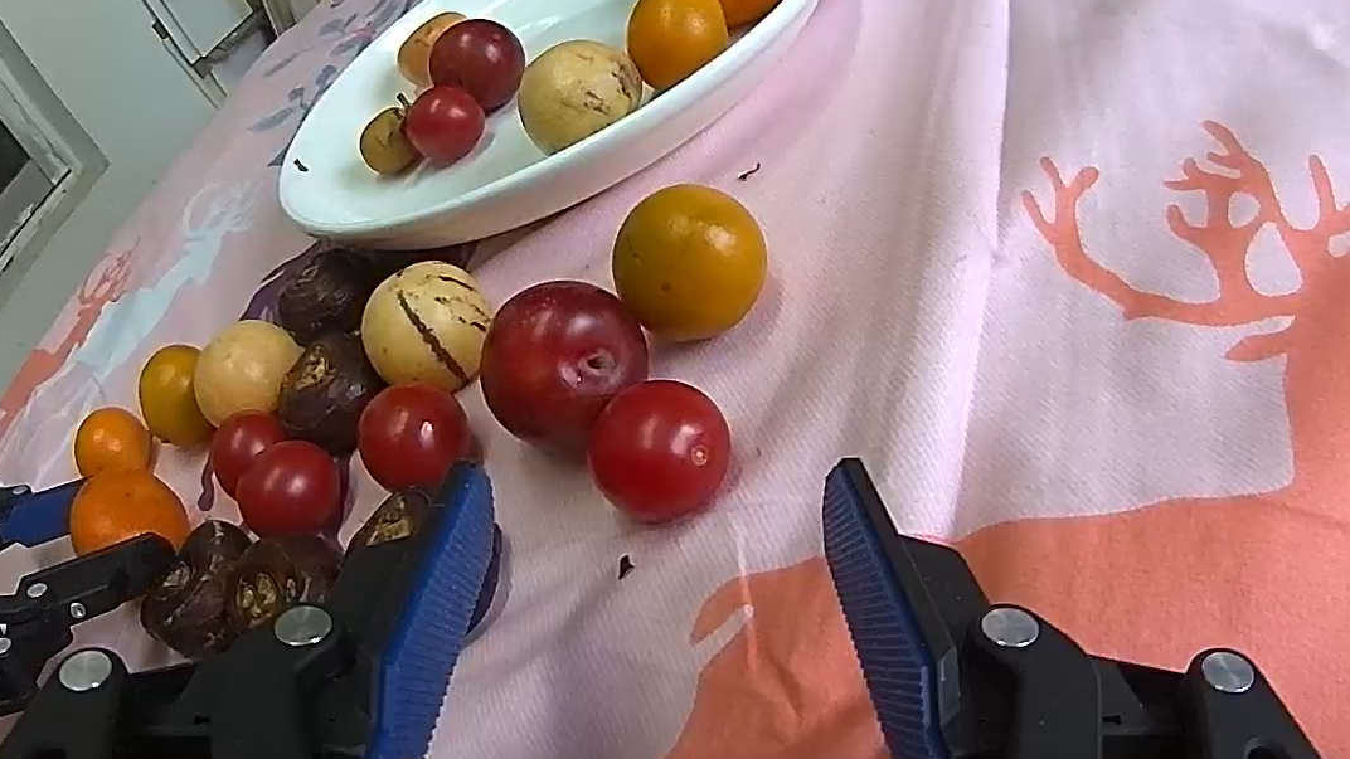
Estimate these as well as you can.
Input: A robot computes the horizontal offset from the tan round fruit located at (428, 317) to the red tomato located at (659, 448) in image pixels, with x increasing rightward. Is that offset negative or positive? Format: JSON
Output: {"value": "positive"}
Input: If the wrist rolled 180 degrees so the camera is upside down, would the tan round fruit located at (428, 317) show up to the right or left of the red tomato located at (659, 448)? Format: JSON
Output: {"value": "right"}
